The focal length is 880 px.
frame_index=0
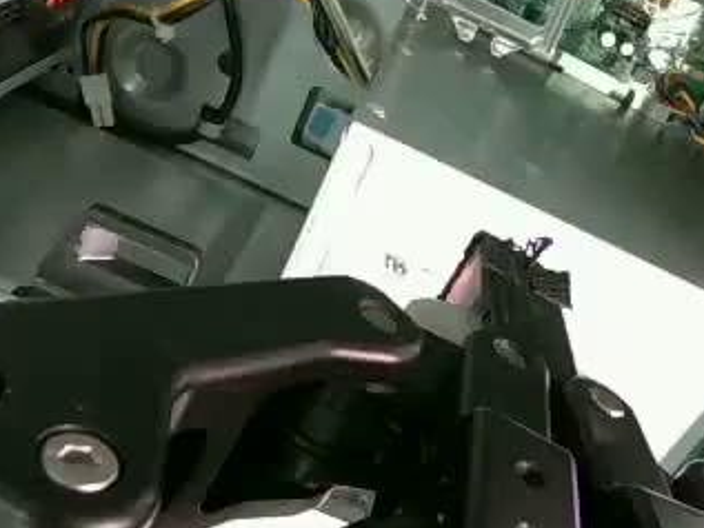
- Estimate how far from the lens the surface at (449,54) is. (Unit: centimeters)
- About 28.8 centimetres.
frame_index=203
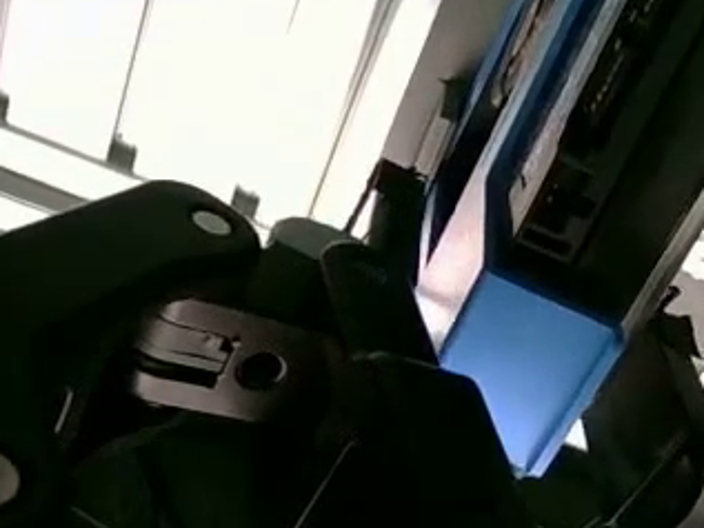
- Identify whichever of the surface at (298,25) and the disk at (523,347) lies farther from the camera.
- The surface at (298,25).
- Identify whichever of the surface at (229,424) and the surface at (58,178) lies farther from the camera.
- The surface at (58,178).
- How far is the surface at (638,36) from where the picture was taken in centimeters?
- About 10.7 centimetres.
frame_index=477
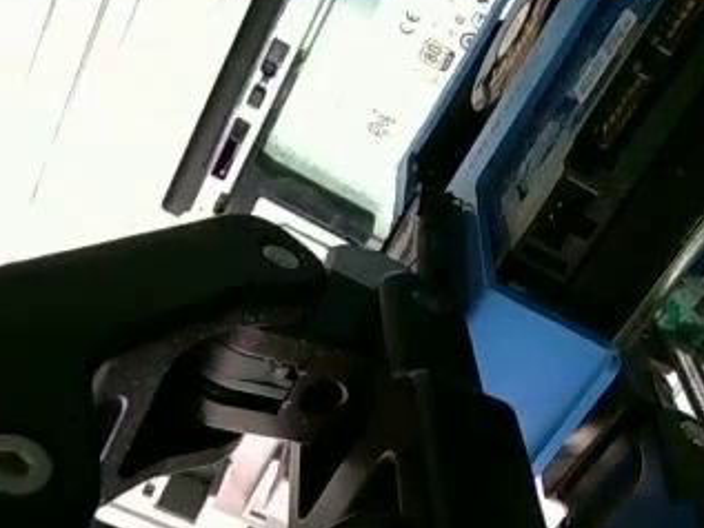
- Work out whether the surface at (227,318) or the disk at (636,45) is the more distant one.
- The disk at (636,45).
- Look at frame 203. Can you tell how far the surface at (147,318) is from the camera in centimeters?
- About 9.7 centimetres.
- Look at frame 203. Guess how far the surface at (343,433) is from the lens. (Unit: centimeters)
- About 9.8 centimetres.
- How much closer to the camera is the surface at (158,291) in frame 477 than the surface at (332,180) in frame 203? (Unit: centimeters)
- 18.5 centimetres.
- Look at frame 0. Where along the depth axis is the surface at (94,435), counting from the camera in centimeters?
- About 7.6 centimetres.
